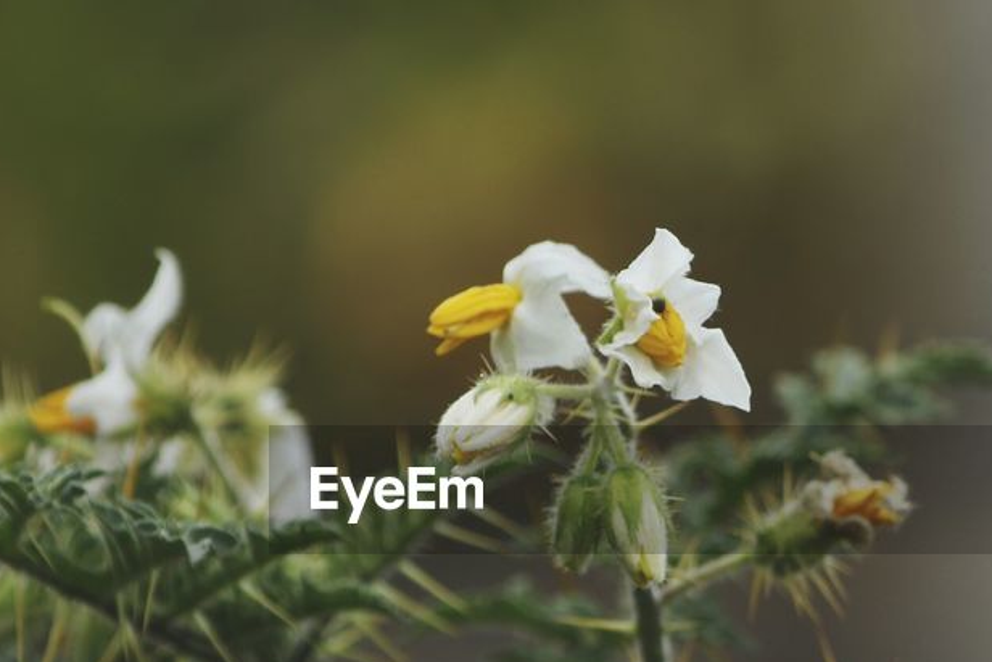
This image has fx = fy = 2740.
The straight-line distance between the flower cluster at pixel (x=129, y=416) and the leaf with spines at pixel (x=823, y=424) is 9.0 centimetres.
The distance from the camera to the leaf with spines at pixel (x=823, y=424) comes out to 35.9 centimetres.
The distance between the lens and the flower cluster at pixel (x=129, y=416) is 34.3 centimetres.
